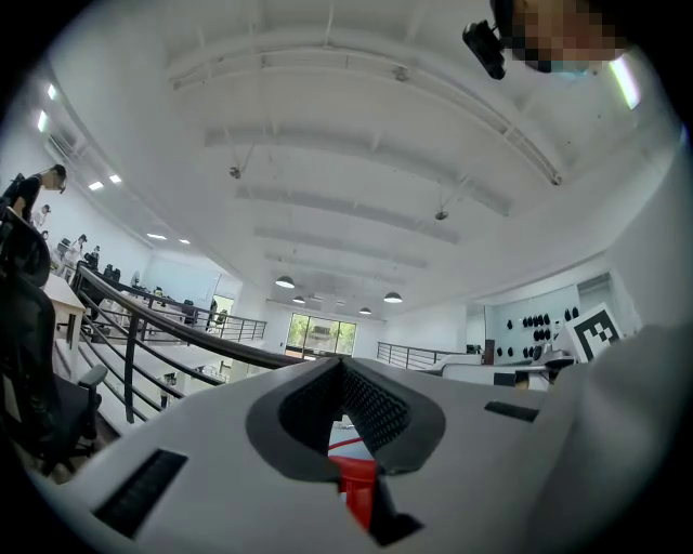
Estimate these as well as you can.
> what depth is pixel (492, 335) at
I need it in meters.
Pixel (492, 335) lies at roughly 3.95 m from the camera.
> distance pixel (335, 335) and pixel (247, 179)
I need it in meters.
The Euclidean distance from pixel (335, 335) to pixel (247, 179) measures 7.54 m.
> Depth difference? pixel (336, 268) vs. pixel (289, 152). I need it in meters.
In this image, pixel (336, 268) is behind pixel (289, 152) by roughly 3.87 m.
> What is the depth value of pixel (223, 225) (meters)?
The range from the camera to pixel (223, 225) is 3.42 m.
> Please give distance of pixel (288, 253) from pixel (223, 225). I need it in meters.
The Euclidean distance from pixel (288, 253) to pixel (223, 225) measures 2.57 m.
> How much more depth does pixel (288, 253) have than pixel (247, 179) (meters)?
The depth gap between pixel (247, 179) and the farther pixel (288, 253) is 2.78 m.
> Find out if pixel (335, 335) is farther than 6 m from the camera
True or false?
True.
